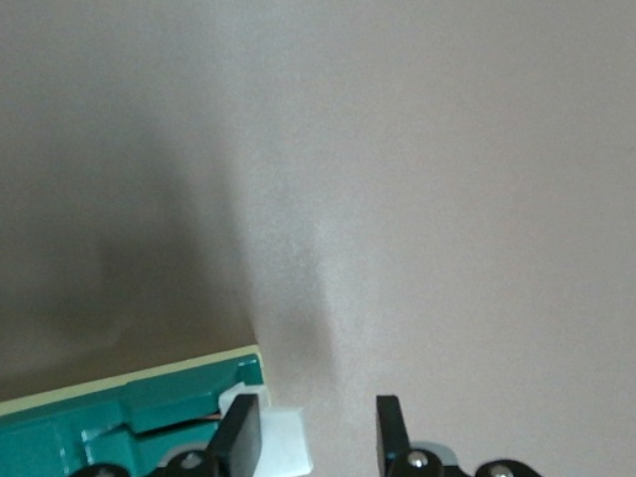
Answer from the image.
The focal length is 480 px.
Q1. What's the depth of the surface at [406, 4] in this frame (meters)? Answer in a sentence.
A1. From the viewpoint of this photo, the surface at [406, 4] is 0.227 m away.

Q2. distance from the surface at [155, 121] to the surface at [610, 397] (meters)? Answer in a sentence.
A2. The Euclidean distance from the surface at [155, 121] to the surface at [610, 397] measures 0.270 m.

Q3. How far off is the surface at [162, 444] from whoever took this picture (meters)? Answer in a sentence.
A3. The estimated depth of the surface at [162, 444] from the camera is 0.162 m.

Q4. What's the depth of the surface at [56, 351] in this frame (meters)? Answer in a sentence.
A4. Looking through the camera, the surface at [56, 351] is about 0.198 m away.

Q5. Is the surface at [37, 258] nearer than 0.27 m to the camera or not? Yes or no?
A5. Yes

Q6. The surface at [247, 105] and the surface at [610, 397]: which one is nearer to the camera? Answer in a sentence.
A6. Weighing the surface at [247, 105] against the surface at [610, 397] for camera distance, the nearer is the surface at [247, 105].

